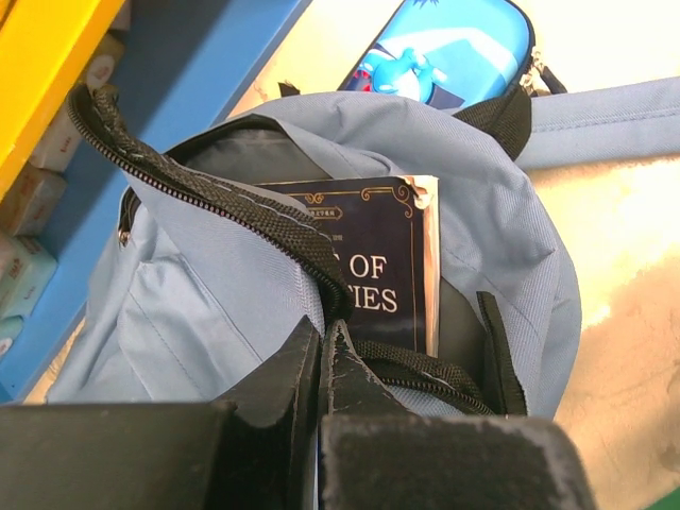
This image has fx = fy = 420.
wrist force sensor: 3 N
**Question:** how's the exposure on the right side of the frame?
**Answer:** Bright, somewhat overexposed

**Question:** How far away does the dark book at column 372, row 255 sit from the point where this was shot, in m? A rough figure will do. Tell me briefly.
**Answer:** Measured from the camera, the dark book at column 372, row 255 is 0.24 metres away.

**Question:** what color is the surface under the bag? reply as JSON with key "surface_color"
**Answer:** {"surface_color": "light tan"}

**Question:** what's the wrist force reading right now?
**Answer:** The wrist force sensor reads 3 N.

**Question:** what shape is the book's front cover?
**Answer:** Rectangular

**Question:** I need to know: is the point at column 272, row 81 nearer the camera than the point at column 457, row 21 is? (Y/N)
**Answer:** N

